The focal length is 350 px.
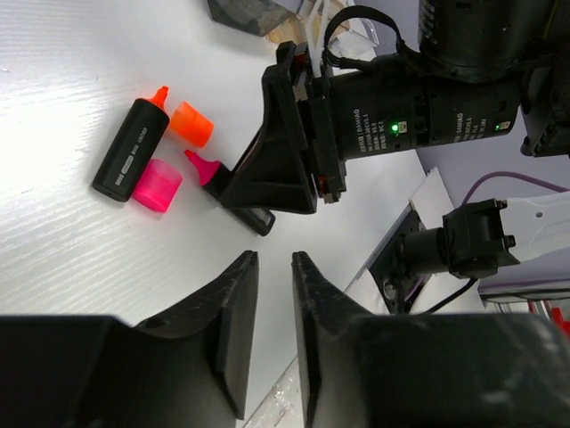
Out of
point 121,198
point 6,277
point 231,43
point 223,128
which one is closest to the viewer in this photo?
point 6,277

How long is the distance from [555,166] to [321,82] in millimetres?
618

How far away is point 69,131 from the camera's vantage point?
0.217 m

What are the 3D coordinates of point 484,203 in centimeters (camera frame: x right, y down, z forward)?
(23.3, -1.8, 40.8)

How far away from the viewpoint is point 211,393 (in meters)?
0.078

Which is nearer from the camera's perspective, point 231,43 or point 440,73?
point 440,73

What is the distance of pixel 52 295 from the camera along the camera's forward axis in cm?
19.0

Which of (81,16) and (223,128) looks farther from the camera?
(223,128)

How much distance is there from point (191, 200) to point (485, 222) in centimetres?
33.2

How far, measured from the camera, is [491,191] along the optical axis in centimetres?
68.8

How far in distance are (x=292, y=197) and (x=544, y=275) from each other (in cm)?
67.3

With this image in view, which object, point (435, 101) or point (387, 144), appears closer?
point (435, 101)

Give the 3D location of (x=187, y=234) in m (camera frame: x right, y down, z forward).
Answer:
(-0.075, 0.012, 0.261)

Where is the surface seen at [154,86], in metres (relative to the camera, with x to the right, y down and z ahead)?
(-0.104, -0.103, 0.270)

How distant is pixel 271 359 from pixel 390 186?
0.352m

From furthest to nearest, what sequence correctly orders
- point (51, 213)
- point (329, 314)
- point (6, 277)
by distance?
point (51, 213) > point (6, 277) > point (329, 314)

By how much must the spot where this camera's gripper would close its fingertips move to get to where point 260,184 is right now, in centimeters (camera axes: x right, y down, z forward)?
(-1.4, -4.2, 10.7)

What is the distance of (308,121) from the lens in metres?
0.212

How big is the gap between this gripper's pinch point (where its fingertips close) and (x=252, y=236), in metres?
0.162

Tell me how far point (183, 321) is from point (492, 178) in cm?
74.2

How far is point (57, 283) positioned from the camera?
193 mm

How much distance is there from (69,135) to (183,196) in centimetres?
8.4

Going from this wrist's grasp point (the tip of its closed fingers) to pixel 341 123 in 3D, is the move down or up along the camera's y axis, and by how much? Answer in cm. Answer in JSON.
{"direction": "up", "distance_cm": 7.5}

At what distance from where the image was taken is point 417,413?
0.029 metres

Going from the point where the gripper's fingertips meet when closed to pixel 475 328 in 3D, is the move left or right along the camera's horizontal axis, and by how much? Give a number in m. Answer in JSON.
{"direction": "right", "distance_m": 0.024}

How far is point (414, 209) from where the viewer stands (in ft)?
1.933

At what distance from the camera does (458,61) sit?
16.8cm
